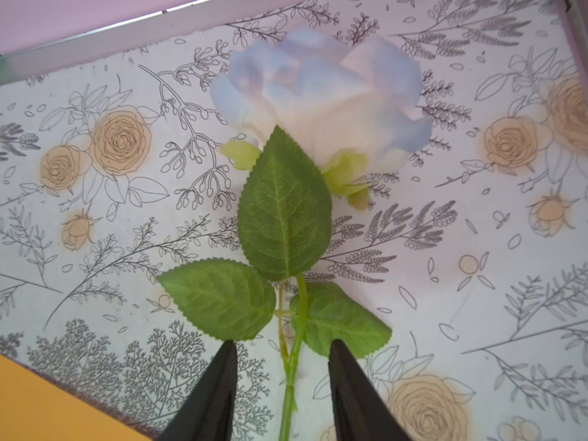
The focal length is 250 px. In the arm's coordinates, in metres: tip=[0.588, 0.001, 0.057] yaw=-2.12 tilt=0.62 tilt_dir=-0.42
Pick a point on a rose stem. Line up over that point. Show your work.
Rose stem: pixel (291, 377)
Spot straight below the gripper: (287, 326)
Error right in the image ≈ 0.002 m
Error up in the image ≈ -0.024 m
Image right, in the arm's axes = (cos(yaw), sin(yaw)) = (cos(-2.12), sin(-2.12)) = (-0.522, -0.853)
Image up, in the arm's axes = (-sin(yaw), cos(yaw)) = (0.853, -0.522)
Move = error right * image right + error up * image up = 0.002 * (-0.522, -0.853) + (-0.024) * (0.853, -0.522) = (-0.022, 0.011) m
Target = tip + move = (0.588, 0.001) + (-0.022, 0.011) = (0.566, 0.012) m
Length of the move = sqrt((-0.022)^2 + 0.011^2) = 0.025 m
Lined up to begin with (within 0.02 m)? 0.025 >= 0.02, so no
